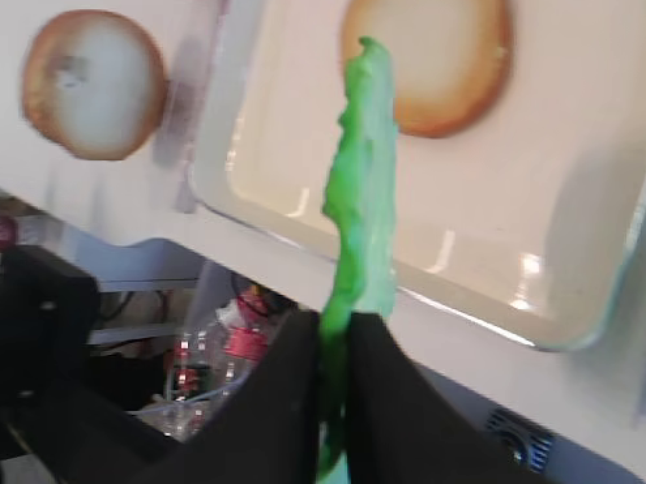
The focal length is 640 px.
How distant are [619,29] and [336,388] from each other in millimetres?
261

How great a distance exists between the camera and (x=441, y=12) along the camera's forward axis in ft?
1.057

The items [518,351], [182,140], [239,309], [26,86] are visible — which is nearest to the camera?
[518,351]

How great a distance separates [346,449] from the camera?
117 mm

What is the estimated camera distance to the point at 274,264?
15.78 inches

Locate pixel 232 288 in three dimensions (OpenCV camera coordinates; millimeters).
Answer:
(-177, 92, 1255)

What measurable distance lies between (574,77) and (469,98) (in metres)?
0.051

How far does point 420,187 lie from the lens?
347 mm

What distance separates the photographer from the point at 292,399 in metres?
0.087

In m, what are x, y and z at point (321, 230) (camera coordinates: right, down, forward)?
(-0.001, -0.007, 0.379)

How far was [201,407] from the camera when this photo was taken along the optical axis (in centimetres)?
120.4

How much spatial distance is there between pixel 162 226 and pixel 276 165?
0.106m

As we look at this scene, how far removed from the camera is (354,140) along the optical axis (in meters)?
0.122

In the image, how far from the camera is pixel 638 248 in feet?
0.955

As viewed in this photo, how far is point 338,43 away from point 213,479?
340mm

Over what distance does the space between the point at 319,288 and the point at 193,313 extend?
0.975m

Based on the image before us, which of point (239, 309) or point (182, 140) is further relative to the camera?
point (239, 309)

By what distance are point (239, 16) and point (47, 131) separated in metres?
0.133

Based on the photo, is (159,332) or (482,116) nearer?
(482,116)

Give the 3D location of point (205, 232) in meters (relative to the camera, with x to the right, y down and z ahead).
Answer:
(-0.079, -0.006, 0.430)

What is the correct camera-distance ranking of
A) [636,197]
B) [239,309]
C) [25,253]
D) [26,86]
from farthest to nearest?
[239,309] → [25,253] → [26,86] → [636,197]

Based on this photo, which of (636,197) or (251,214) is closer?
(636,197)

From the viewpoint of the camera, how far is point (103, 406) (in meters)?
0.484
